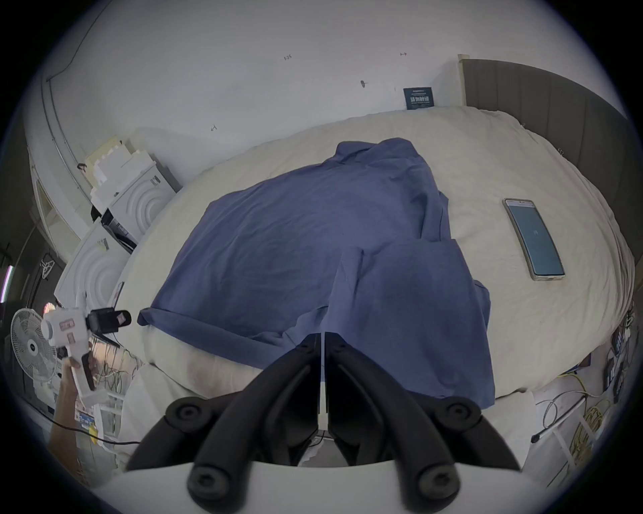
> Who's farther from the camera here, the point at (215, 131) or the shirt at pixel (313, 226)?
the point at (215, 131)
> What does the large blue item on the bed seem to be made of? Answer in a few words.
Soft woven fabric
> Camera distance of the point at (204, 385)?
approximately 21.3 cm
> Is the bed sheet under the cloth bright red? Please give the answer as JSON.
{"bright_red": false, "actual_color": "cream"}
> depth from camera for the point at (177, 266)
approximately 41.2 cm
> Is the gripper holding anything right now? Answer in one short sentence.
No, the gripper's jaws are closed and don't appear to be holding anything.
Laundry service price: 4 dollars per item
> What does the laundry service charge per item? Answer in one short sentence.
The laundry service charges 4 dollars per item.
